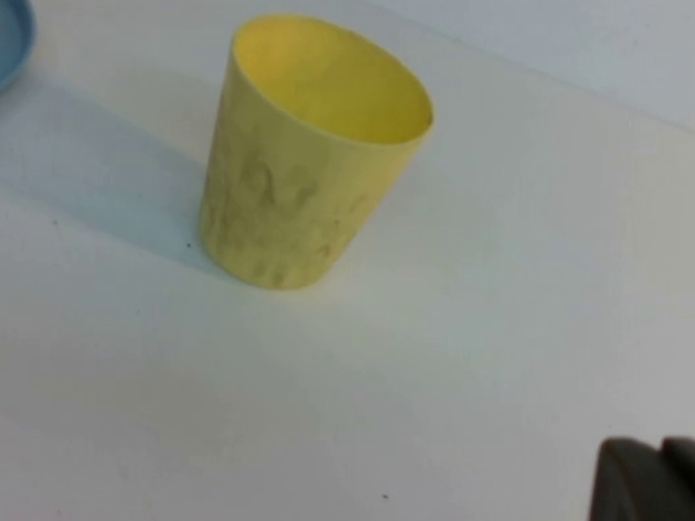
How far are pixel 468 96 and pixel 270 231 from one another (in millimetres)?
263

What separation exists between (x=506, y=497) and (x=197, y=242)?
15.6 centimetres

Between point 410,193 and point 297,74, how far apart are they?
0.374 ft

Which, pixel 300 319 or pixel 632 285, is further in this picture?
pixel 632 285

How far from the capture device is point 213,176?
1.013ft

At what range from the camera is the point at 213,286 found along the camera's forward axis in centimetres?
32.0

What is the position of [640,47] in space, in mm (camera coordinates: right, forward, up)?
(204, 583, 148)

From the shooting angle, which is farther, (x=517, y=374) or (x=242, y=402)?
(x=517, y=374)

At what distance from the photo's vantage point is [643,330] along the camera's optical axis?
0.416m

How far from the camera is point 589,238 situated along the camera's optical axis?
0.458 m

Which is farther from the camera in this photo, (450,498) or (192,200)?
(192,200)

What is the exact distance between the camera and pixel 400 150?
28.0 centimetres

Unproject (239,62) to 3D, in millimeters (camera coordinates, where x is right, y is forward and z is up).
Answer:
(-36, 272, 65)

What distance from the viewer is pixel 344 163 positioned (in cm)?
27.5

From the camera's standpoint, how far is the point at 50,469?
9.53 inches

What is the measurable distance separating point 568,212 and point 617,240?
0.103ft

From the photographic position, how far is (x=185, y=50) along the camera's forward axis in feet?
1.417

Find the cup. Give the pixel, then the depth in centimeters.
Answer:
(304,154), 27.2 centimeters
